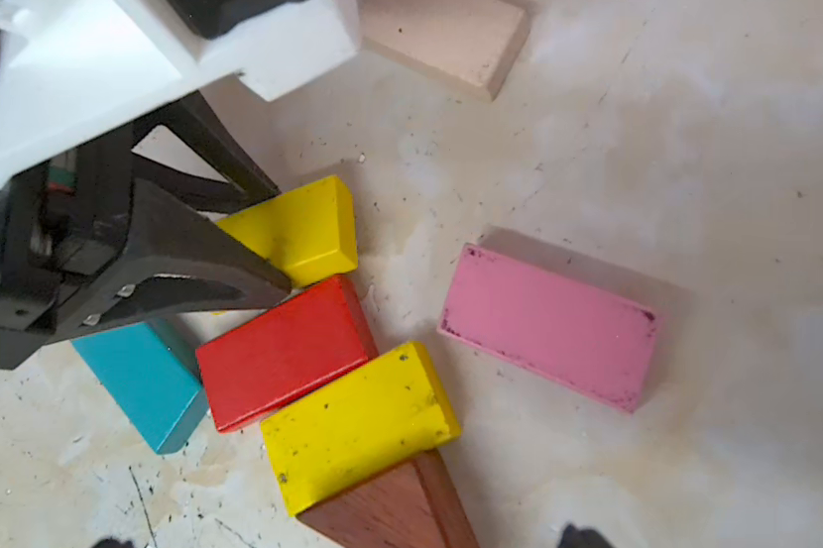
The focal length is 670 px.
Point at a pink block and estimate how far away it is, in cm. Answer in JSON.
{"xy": [560, 327], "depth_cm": 20.2}
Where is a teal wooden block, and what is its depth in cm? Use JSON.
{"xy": [138, 360], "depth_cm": 25.4}
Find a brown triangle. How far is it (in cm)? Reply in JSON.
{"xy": [396, 521], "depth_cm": 19.2}
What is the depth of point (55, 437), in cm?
27.8
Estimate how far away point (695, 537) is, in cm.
19.1
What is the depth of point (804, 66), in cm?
21.0
